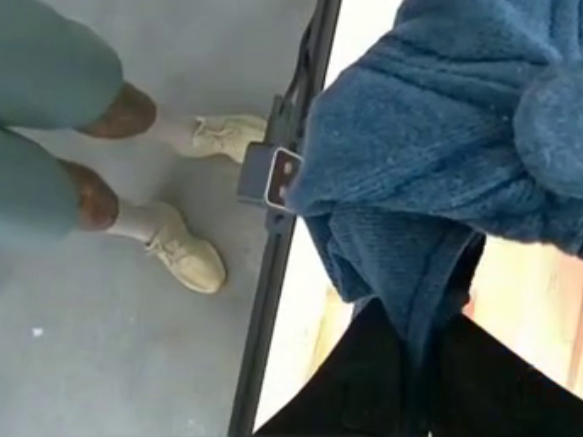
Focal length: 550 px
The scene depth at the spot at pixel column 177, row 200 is 1.52 m.
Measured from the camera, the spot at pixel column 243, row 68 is 1.54 m away.
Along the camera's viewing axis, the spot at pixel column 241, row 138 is 1.43 m out.
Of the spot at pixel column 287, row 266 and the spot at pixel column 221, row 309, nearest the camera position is the spot at pixel column 287, row 266.
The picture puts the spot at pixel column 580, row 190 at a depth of 0.06 m.
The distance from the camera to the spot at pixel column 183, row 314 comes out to 1.46 m.
